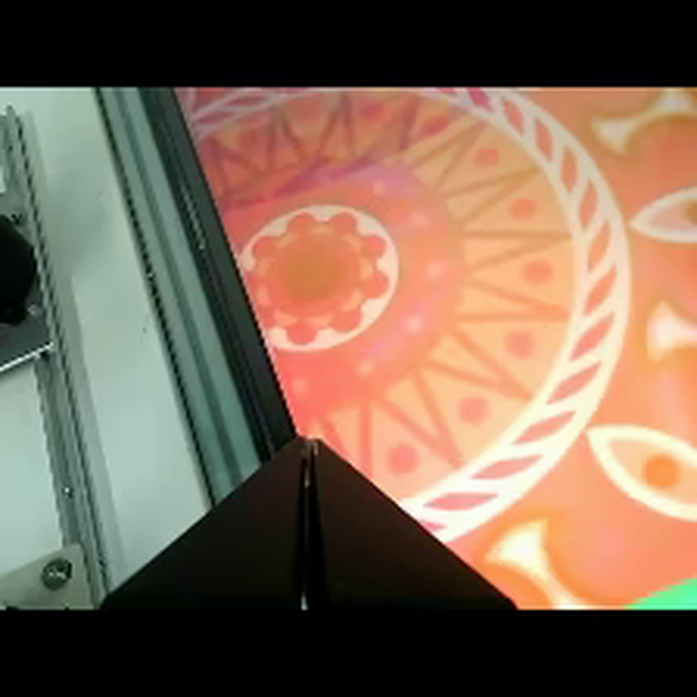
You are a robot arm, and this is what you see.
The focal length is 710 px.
pixel (210, 269) camera depth = 0.562 m
depth of pixel (160, 328) = 0.552 m
farthest of pixel (390, 399) and pixel (107, 194) = pixel (107, 194)
sensor-to-pixel (60, 533) distance = 0.500 m
pixel (514, 527) depth value = 0.416 m
lens-to-pixel (234, 266) distance = 0.561 m
distance between pixel (234, 266) and pixel (160, 328) = 0.076 m
